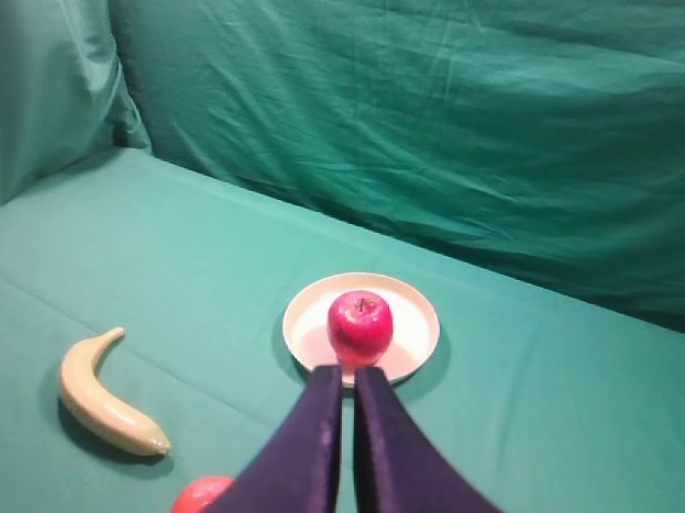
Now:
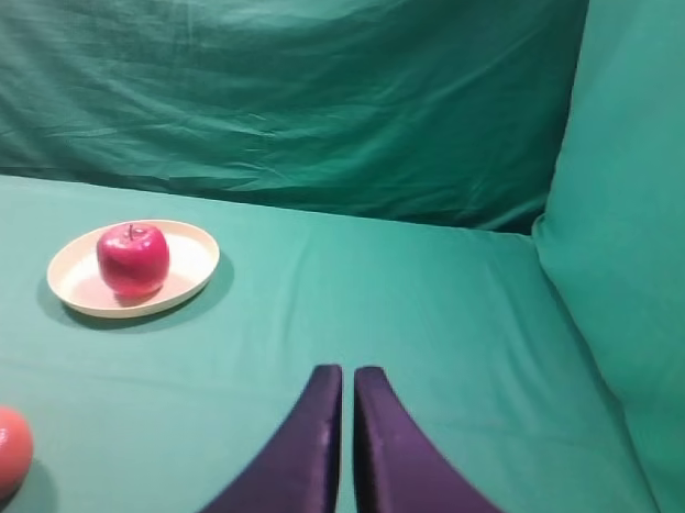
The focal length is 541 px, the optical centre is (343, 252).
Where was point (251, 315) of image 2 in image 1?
[464, 416]
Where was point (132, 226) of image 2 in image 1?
[363, 297]
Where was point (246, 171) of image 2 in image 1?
[476, 229]
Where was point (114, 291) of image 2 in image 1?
[338, 356]
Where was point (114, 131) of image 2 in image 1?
[354, 168]
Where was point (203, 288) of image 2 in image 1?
[419, 369]
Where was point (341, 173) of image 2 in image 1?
[584, 250]
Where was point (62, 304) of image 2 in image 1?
[291, 357]
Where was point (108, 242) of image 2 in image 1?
[340, 310]
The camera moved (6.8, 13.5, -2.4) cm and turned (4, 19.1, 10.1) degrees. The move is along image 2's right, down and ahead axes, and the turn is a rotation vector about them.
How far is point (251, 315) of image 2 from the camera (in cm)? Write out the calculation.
Same point in image 1: (464, 416)
Lens distortion: small
Corrected for the turn = (464, 416) rotated by (-4, -19.1, -10.1) degrees = (313, 445)
Parallax in y = 445 − 315 = 130 px
Pixels from centre = 445 − 252 = 193 px
Depth = (focal length × move down − pixels from centre × move ahead) ÷ parallax = (541 × 13.5 − 193 × (-2.4)) ÷ 130 = (7303.5 − (-463.2)) ÷ 130 = 7766.7 ÷ 130 = 59.7 cm
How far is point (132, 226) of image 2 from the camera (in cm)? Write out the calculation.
Same point in image 1: (363, 297)
Lens distortion: small
Corrected for the turn = (363, 297) rotated by (-4, -19.1, -10.1) degrees = (190, 350)
Parallax in y = 350 − 226 = 124 px
Pixels from centre = 350 − 252 = 98 px
Depth = (focal length × move down − pixels from centre × move ahead) ÷ parallax = (541 × 13.5 − 98 × (-2.4)) ÷ 124 = (7303.5 − (-235.2)) ÷ 124 = 7538.7 ÷ 124 = 60.8 cm
